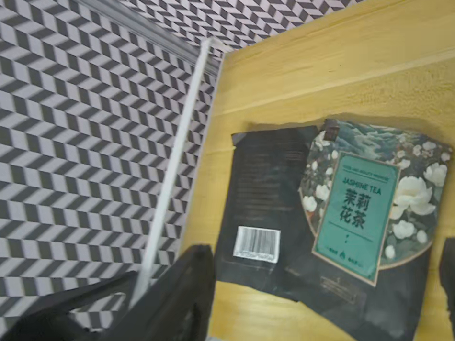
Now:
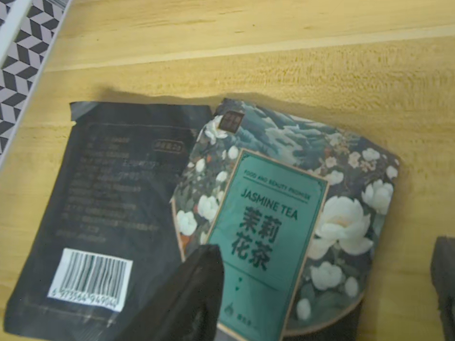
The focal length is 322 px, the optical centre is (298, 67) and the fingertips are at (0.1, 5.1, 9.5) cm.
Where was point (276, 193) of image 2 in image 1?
[365, 178]
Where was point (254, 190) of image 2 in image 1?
[351, 177]
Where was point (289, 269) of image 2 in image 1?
[378, 227]
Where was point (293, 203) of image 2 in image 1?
[377, 184]
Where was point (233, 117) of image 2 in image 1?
[332, 131]
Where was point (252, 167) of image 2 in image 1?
[348, 162]
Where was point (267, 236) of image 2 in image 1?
[362, 207]
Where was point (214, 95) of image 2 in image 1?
[319, 118]
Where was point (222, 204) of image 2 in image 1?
[331, 189]
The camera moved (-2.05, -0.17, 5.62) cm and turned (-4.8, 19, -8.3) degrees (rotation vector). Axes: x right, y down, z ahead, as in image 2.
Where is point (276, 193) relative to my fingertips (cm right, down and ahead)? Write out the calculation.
In image 1: (365, 178)
Lens distortion: small
Corrected for the turn = (365, 178) rotated by (4.8, -19, 8.3) degrees = (243, 149)
Shift in y = 149 - 193 = -44 px
Pixels from centre = 149 - 67 = 82 px
Depth = (focal length * move down - pixels from centre * move ahead) / shift = (322 * (-0.17) - 82 * 5.62) / (-44) = (-54.74 - 460.84) / (-44) = -515.58 / (-44) = 11.7 cm
Right of the camera ~ -0.8 cm
Down from the camera ~ 4.3 cm
Offset = (right, down, depth) - fingertips = (-0.8, 4.3, 11.7) - (0.1, 5.1, 9.5) = (-0.9, -0.8, 2.2) cm
Would the fingertips close on that exact spot? no
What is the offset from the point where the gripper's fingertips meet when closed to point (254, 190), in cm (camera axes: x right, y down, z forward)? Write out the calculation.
In image 1: (351, 177)
Lens distortion: small
Corrected for the turn = (351, 177) rotated by (4.8, -19, 8.3) degrees = (229, 147)
Shift in y = 147 - 190 = -43 px
Pixels from centre = 147 - 67 = 80 px
Depth = (focal length * move down - pixels from centre * move ahead) / shift = (322 * (-0.17) - 80 * 5.62) / (-43) = (-54.74 - 449.6) / (-43) = -504.34 / (-43) = 11.7 cm
Right of the camera ~ -1.6 cm
Down from the camera ~ 4.2 cm
Offset = (right, down, depth) - fingertips = (-1.6, 4.2, 11.7) - (0.1, 5.1, 9.5) = (-1.7, -0.9, 2.2) cm
Would the fingertips close on that exact spot? no
